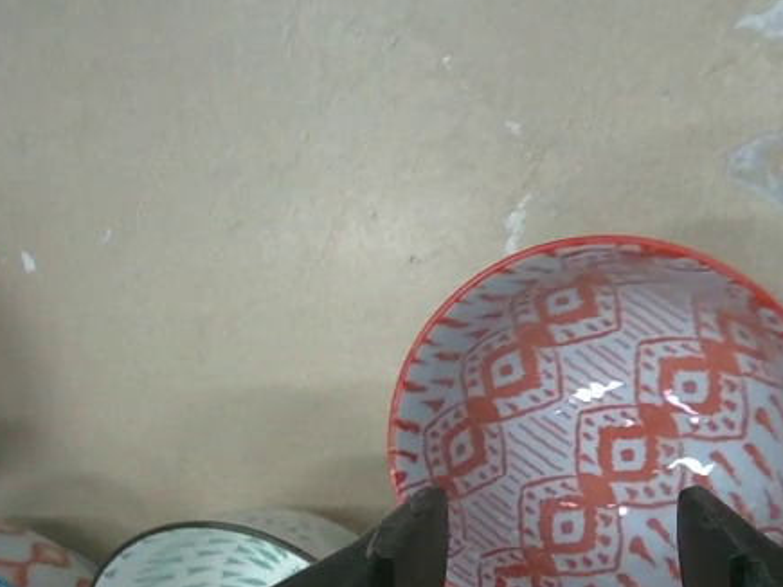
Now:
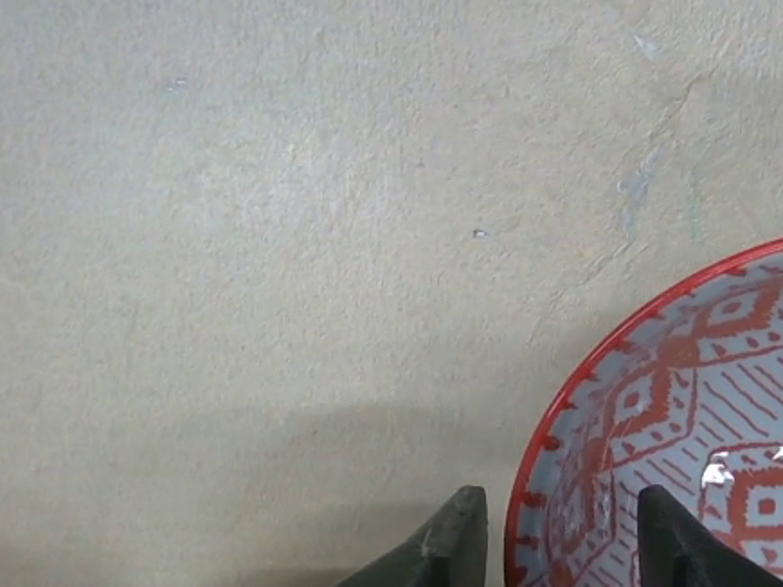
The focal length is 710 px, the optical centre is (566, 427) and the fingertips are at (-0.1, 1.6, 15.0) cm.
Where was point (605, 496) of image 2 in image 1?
[495, 441]
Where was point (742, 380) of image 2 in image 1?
[593, 356]
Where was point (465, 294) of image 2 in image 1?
[408, 301]
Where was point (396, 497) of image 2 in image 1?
[371, 451]
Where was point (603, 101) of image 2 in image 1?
[488, 165]
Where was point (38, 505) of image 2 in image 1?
[145, 458]
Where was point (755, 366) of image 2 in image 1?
[600, 345]
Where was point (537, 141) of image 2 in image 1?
[447, 195]
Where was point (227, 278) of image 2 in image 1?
[257, 296]
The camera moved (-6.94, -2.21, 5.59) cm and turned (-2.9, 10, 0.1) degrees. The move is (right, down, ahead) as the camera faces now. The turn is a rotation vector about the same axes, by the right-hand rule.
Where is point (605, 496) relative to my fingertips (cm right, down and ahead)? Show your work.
In image 1: (495, 441)
Lens distortion: small
With the camera's turn undone = (495, 441) rotated by (2.9, -10, -0.1) degrees = (366, 405)
Shift in x = 366 - 605 = -239 px
Pixels from centre = 366 - 566 = -200 px
Depth = (focal length * move right - pixels from centre * move ahead) / shift = (710 * (-6.94) - (-200) * 5.59) / (-239) = (-4927.4 - (-1118)) / (-239) = -3809.4 / (-239) = 15.9 cm
Right of the camera = (x - centre x) * depth / focal length = (605 - 566) * 15.9 / 710 = 0.9 cm
Down from the camera = (y - centre y) * depth / focal length = (496 - 427) * 15.9 / 710 = 1.5 cm
Offset = (right, down, depth) - fingertips = (0.9, 1.5, 15.9) - (-0.1, 1.6, 15.0) = (1.0, -0.1, 0.9) cm
Between the fingers? maybe
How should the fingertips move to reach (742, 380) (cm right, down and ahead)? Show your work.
In image 1: (593, 356)
Lens distortion: small
With the camera's turn undone = (593, 356) rotated by (2.9, -10, -0.1) degrees = (468, 319)
Shift in x = 468 - 742 = -274 px
Pixels from centre = 468 - 566 = -98 px
Depth = (focal length * move right - pixels from centre * move ahead) / shift = (710 * (-6.94) - (-98) * 5.59) / (-274) = (-4927.4 - (-547.82)) / (-274) = -4379.58 / (-274) = 16.0 cm
Right of the camera = (x - centre x) * depth / focal length = (742 - 566) * 16.0 / 710 = 4.0 cm
Down from the camera = (y - centre y) * depth / focal length = (380 - 427) * 16.0 / 710 = -1.1 cm
Offset = (right, down, depth) - fingertips = (4.0, -1.1, 16.0) - (-0.1, 1.6, 15.0) = (4.1, -2.7, 1.0) cm
Between the fingers? no
